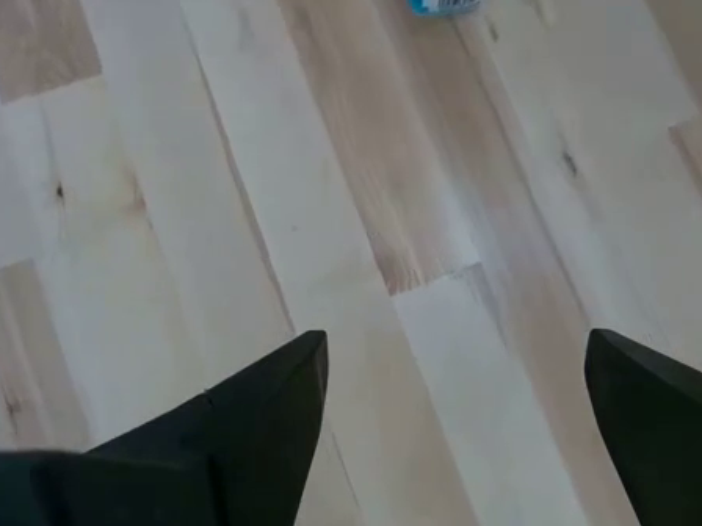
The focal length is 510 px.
[INFO] depth to the spot at pixel x=33, y=270 (mm): 240
[INFO] farther from camera (the spot at pixel x=486, y=523 vs the spot at pixel x=282, y=476): spot at pixel x=486, y=523
[INFO] measured distance the spot at pixel x=527, y=346 to the spot at pixel x=33, y=270 (mm): 219
[INFO] the spot at pixel x=270, y=421 depth estimate (mm): 76
[INFO] the spot at pixel x=69, y=334 camera depth (mm): 234
[INFO] distance from camera to the spot at pixel x=133, y=370 (mm): 230
